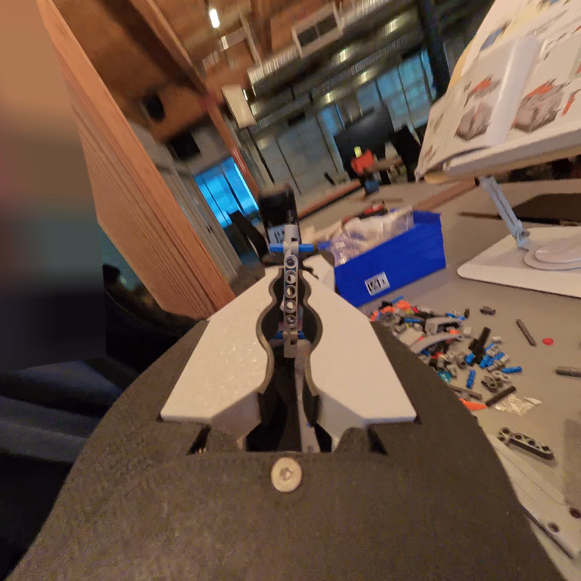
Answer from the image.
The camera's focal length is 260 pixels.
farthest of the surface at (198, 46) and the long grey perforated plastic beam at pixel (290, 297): surface at (198, 46)
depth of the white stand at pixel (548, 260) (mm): 355
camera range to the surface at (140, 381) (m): 0.07
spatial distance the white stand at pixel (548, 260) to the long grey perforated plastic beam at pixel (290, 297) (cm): 42
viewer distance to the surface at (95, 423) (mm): 263
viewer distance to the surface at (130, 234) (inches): 29
